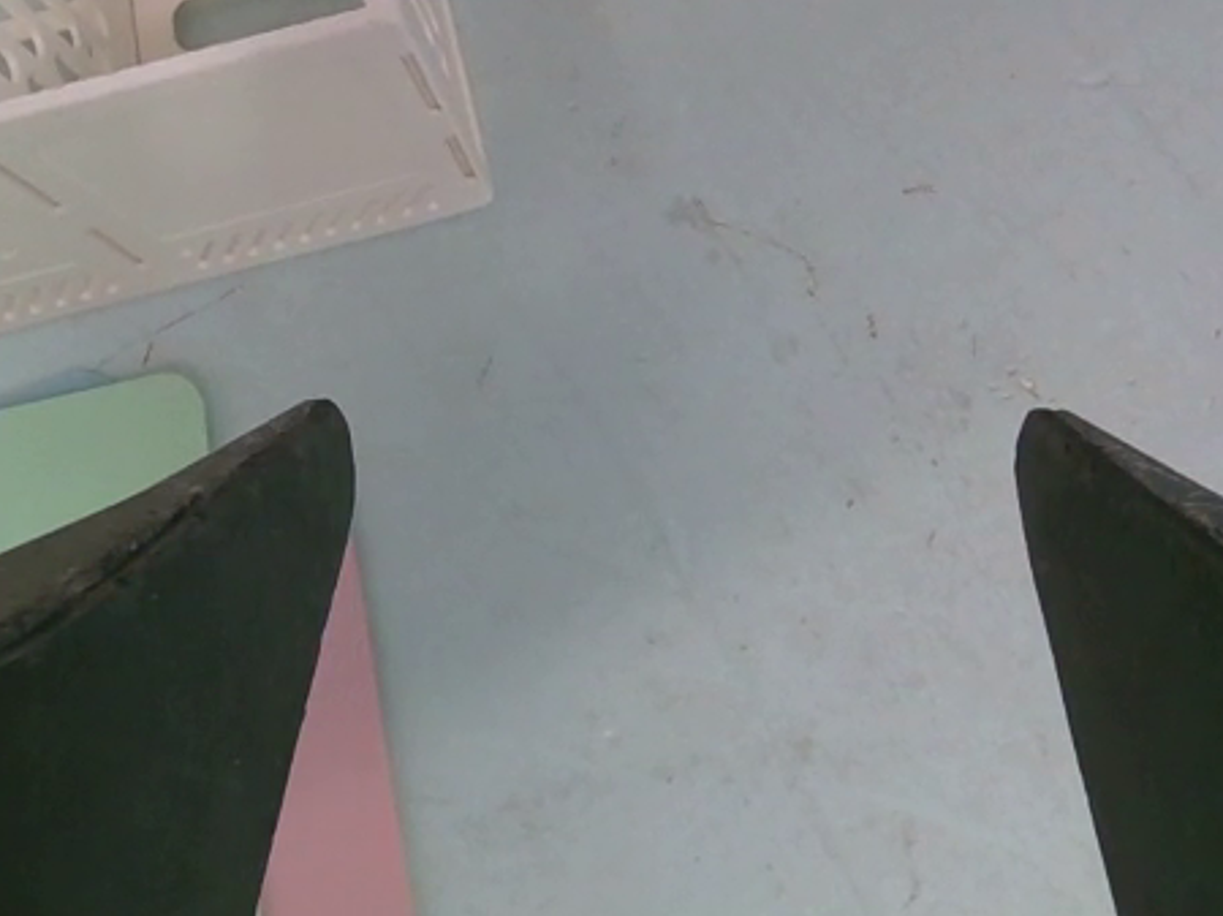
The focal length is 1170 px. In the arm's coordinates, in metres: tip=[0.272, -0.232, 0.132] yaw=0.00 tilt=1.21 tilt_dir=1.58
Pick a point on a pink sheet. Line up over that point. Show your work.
Pink sheet: pixel (332, 892)
Going straight down, the gripper lands at: (697, 551)
Offset right in the picture ≈ -0.078 m
Offset up in the picture ≈ -0.071 m
Picture right, in the arm's axes = (cos(yaw), sin(yaw)) = (cos(0.00), sin(0.00)) = (1.000, 0.000)
Picture up, in the arm's axes = (-sin(yaw), cos(yaw)) = (0.000, 1.000)
Move = offset right * picture right + offset up * picture up = -0.078 * (1.000, 0.000) + (-0.071) * (0.000, 1.000) = (-0.078, -0.071) m
New position = tip + move = (0.272, -0.232) + (-0.078, -0.071) = (0.194, -0.303) m
Distance to move = sqrt((-0.078)^2 + (-0.071)^2) = 0.105 m
Lined up before the move (within 0.02 m)? 0.105 >= 0.02, so no
